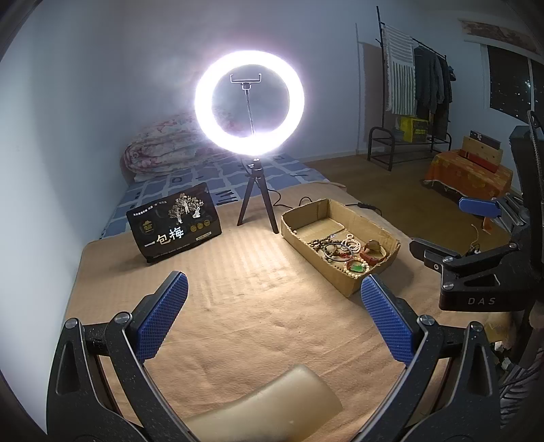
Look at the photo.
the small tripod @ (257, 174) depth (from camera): 0.549 meters
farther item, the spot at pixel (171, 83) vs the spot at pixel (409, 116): The spot at pixel (409, 116)
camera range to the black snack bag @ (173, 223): 0.501 meters
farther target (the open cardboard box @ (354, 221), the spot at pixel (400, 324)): The open cardboard box @ (354, 221)
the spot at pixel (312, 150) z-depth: 2.024 meters
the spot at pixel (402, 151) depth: 2.181 meters
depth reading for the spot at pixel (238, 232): 0.587 meters
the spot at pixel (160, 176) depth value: 1.110 meters
